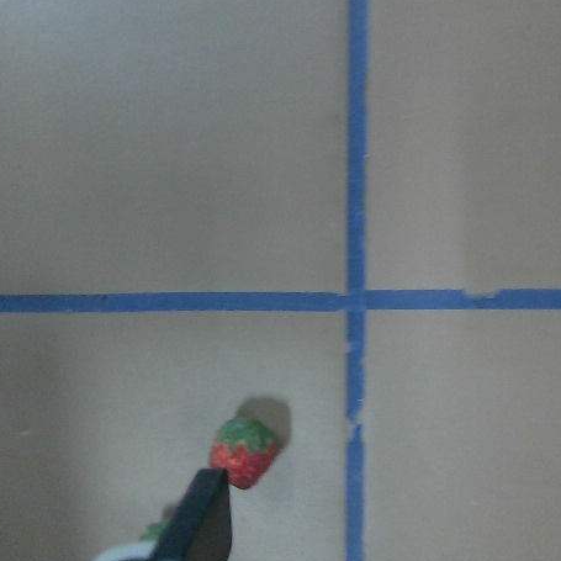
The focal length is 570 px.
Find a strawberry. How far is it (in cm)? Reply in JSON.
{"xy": [244, 449], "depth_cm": 27.3}
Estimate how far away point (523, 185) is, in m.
0.27
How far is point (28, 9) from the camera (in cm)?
30.4
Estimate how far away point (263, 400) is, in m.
0.30
